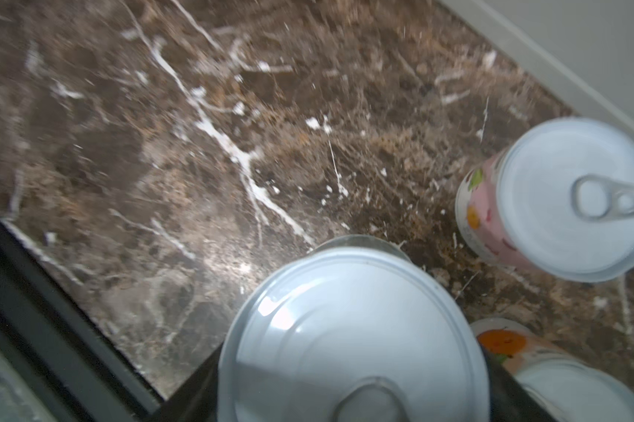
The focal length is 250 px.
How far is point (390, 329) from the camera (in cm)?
7.2
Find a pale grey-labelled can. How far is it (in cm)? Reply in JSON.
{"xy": [353, 337], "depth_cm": 7.3}
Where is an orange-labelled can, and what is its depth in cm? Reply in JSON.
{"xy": [535, 363], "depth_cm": 11.5}
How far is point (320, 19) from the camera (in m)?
0.210
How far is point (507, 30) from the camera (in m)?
0.181
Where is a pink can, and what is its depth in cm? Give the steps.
Position in the image: (564, 202)
Opposite edges: (546, 272), (580, 117)
Size in pixels = √((580 − 546)² + (272 − 117)²) = 159 px
Actual size ≈ 7.5 cm
Distance from the camera = focal length × actual size ÷ size in pixels = 250 × 7.5 ÷ 159 = 11.8 cm
